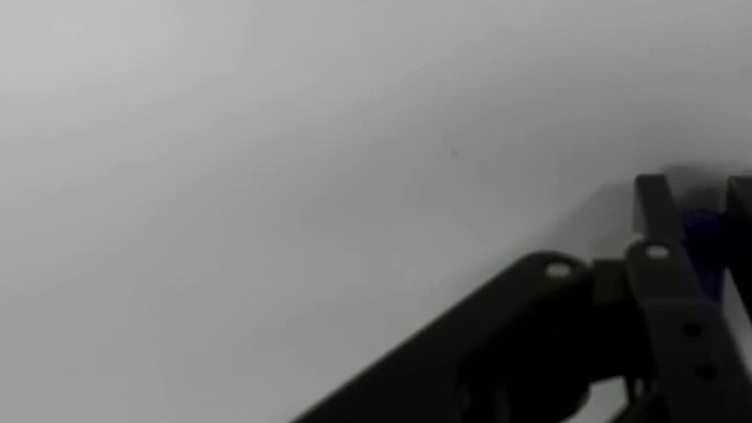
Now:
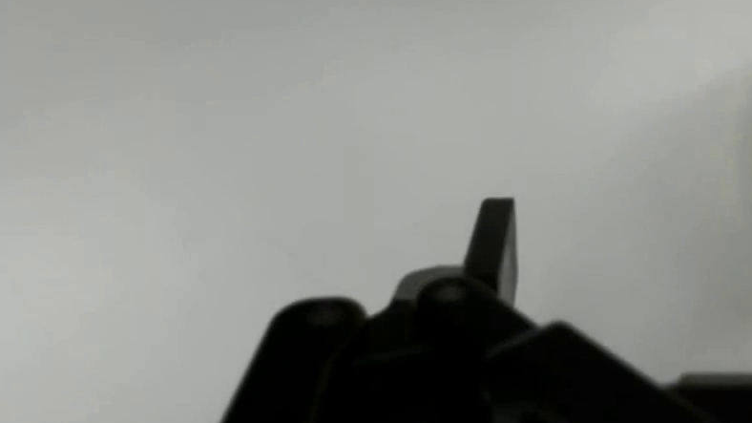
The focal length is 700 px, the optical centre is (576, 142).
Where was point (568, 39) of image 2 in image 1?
out of view
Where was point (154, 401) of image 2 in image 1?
[218, 125]
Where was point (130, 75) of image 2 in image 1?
out of view
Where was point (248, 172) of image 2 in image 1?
out of view
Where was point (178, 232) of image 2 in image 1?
out of view
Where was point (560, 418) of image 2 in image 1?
on the gripper
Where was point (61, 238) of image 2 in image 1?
out of view
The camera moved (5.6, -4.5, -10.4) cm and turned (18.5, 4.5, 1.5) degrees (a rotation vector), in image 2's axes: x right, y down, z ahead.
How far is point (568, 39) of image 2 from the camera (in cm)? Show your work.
Same point in image 1: out of view, so can't triangulate
Depth by eye ≈ 29.3 cm
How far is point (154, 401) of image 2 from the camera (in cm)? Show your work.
Same point in image 1: (218, 125)
Lens distortion: small
With the camera's turn undone = (218, 125) rotated by (-18.5, -4.5, -1.5) degrees = (128, 374)
Shift in y = 374 - 401 = -27 px
Pixels from centre = 374 - 142 = 232 px
Depth = (focal length · move down - pixels from centre · move ahead) / shift = (700 · (-4.5) - 232 · (-10.4)) / (-27) = (-3150 - (-2412.8)) / (-27) = -737.2 / (-27) = 27.3 cm
